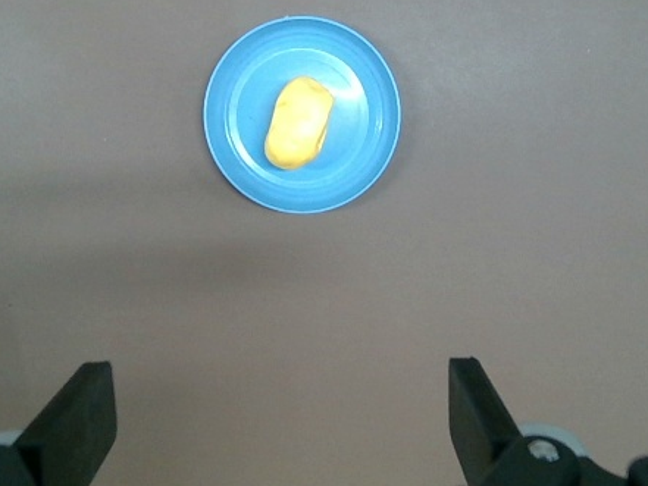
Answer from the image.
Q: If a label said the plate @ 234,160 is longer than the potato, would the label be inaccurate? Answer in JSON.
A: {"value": "no"}
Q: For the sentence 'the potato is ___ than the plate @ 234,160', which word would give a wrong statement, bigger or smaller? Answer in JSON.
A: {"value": "bigger"}
